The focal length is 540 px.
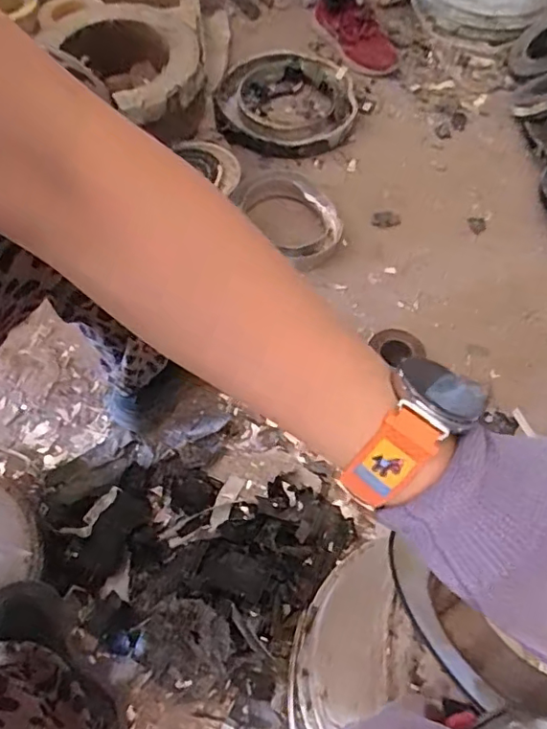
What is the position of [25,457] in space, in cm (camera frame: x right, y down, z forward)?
(-36.2, 14.0, 76.6)

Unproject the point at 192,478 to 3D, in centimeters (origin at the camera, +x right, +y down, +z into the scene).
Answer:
(-11.7, 16.7, 75.1)

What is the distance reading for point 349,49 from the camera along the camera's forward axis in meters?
1.22

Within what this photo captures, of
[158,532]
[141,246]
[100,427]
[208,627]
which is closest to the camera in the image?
[141,246]

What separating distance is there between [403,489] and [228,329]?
103 millimetres

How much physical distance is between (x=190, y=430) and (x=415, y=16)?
1.05 m

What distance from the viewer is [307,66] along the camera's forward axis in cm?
115.7

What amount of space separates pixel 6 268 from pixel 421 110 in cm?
97.8

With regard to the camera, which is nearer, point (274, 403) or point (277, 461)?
point (274, 403)

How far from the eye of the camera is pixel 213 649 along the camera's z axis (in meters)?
0.61

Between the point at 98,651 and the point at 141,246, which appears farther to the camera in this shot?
the point at 98,651

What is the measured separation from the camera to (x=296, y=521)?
2.277 ft

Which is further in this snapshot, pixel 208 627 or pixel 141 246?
pixel 208 627

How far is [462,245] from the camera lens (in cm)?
101.4

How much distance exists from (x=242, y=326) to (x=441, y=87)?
116.6cm

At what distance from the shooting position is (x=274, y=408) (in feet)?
0.81

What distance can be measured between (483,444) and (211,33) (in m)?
1.20

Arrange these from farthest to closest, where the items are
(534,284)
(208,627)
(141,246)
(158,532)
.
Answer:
(534,284) > (158,532) > (208,627) > (141,246)

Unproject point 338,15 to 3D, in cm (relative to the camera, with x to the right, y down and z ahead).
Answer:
(13.0, -69.6, 118.3)

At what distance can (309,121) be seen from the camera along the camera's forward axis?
1135 millimetres

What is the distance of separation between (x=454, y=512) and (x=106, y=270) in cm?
17.9

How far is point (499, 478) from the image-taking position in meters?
0.21

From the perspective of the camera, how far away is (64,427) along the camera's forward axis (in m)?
0.80
